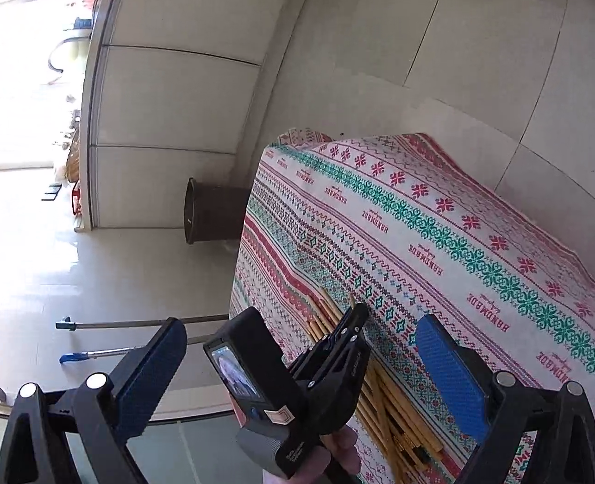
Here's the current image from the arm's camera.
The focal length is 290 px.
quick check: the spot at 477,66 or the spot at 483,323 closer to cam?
Pretty sure it's the spot at 483,323.
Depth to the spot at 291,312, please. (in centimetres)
Depth: 41.7 centimeters.
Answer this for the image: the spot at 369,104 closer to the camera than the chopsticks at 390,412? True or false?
false
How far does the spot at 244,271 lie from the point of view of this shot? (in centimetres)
I'd estimate 58.1 centimeters.
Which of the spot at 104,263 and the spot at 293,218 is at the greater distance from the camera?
The spot at 104,263, by depth.
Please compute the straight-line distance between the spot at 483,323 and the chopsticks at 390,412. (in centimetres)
Around 14.1 centimeters, point to point.
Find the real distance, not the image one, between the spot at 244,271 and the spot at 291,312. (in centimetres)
approx 19.8 centimeters
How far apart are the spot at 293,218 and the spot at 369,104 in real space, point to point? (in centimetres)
Roughly 42.1 centimeters.
